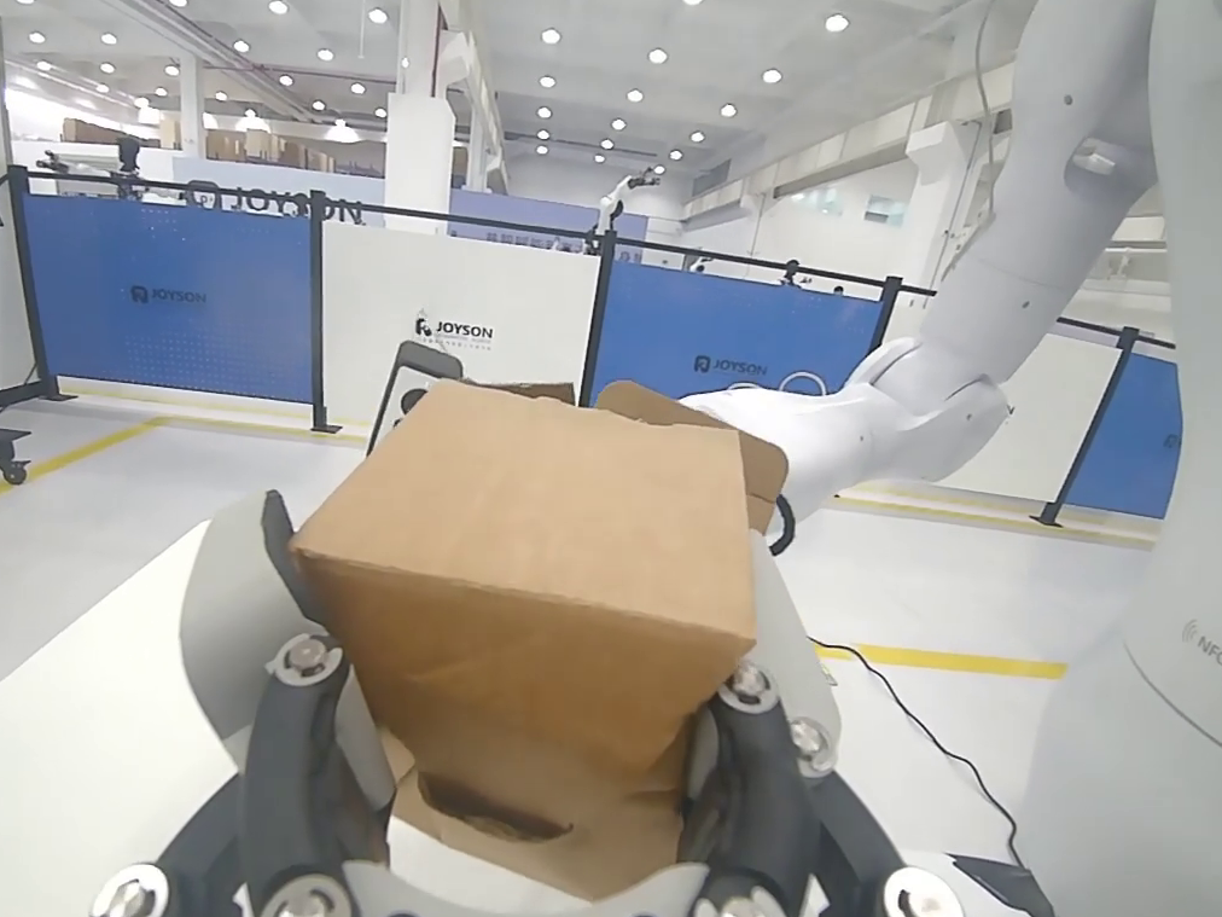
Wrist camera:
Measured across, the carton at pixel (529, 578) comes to 7.2 cm.
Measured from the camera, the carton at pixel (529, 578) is 8.9 cm away.
